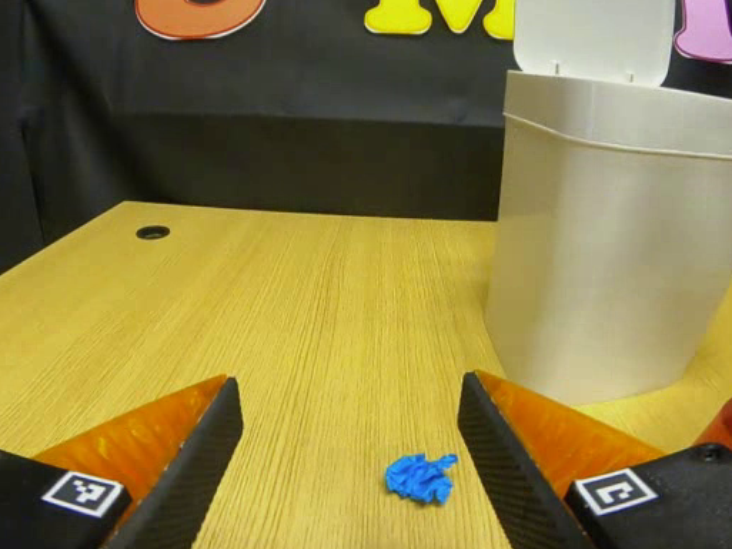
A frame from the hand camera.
Prompt: Figure out the depth difference between the wooden bench seen at (250, 300) and the closer small blue crumpled paper seen at (421, 478)
Give it in meters.
Response: 0.207 m more distance.

Prompt: Could you figure out which of the spot at pixel (562, 502) and the spot at pixel (502, 121) is farther away?
Response: The spot at pixel (502, 121) lies farther out.

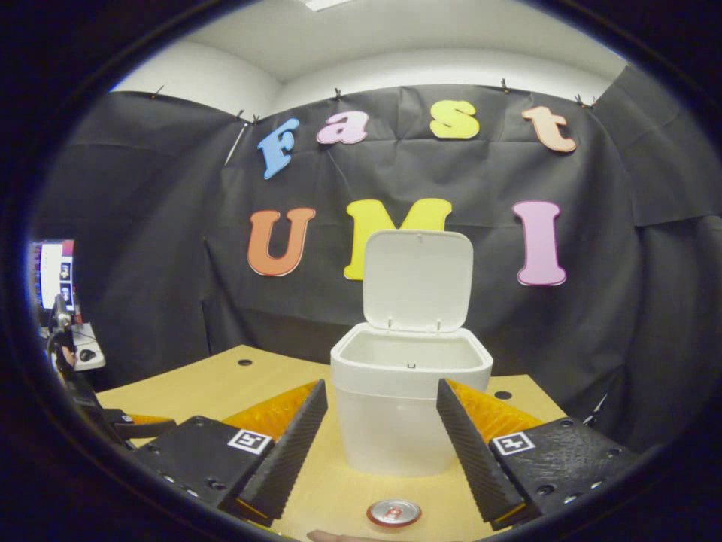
Prompt: Figure out the depth difference between the spot at pixel (538, 341) and the closer spot at pixel (425, 232)
Give it in meters.
Response: 0.188 m more distance.

Prompt: Could you figure out which of the spot at pixel (492, 120) and the white plastic bin seen at (408, 406) is farther away?
Response: The spot at pixel (492, 120) lies farther out.

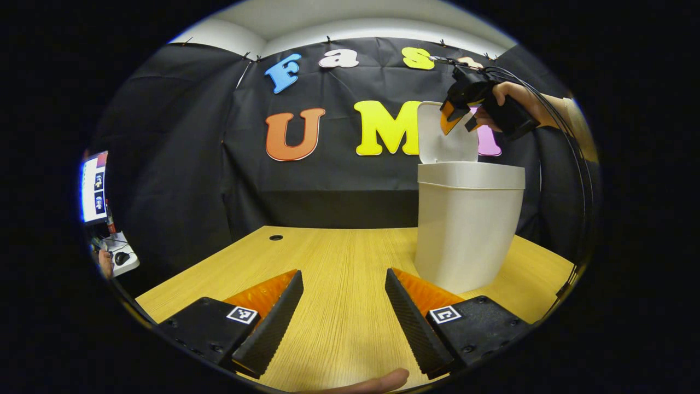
Prompt: Figure out the depth difference between the wooden desk seen at (333, 262) and the closer spot at pixel (424, 239)
Give it in meters.
Response: 0.074 m more distance.

Prompt: Could you figure out which of the spot at pixel (458, 211) and the spot at pixel (456, 156) is farther away?
Response: The spot at pixel (456, 156) lies farther out.

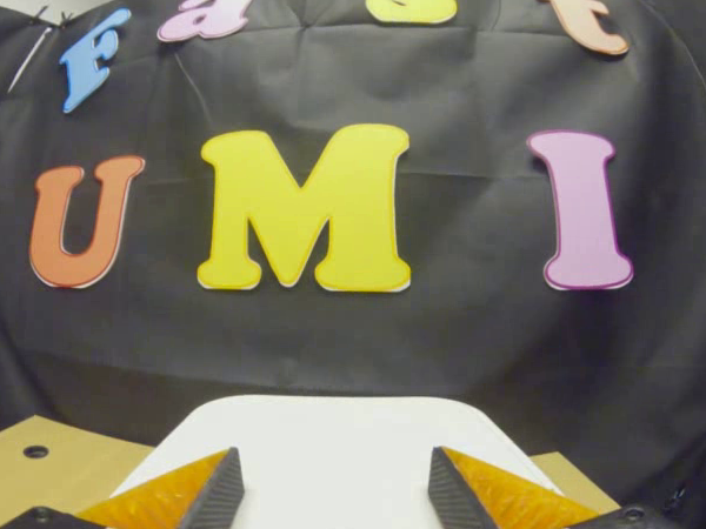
Prompt: Could you figure out which of the spot at pixel (117, 125) and the spot at pixel (633, 313) is farther away?
Response: The spot at pixel (117, 125) lies farther out.

